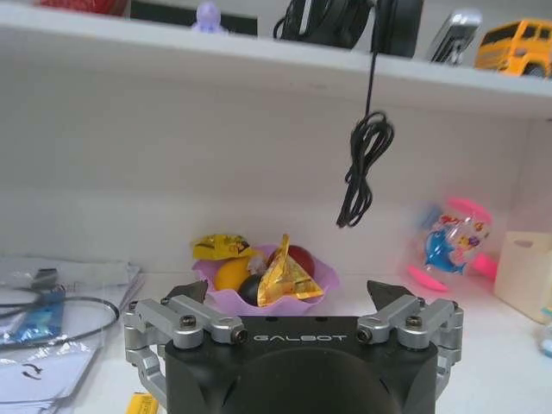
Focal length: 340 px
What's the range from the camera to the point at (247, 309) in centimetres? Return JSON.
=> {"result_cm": 42.3}
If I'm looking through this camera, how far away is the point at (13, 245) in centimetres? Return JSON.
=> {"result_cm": 55.0}
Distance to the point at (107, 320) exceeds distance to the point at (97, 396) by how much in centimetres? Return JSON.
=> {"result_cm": 8.6}
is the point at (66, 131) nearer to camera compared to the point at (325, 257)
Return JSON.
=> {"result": true}
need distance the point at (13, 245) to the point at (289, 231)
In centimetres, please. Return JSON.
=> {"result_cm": 46.3}
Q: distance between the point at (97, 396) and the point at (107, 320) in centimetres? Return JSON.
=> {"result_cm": 10.1}
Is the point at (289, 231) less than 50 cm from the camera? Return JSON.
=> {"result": false}
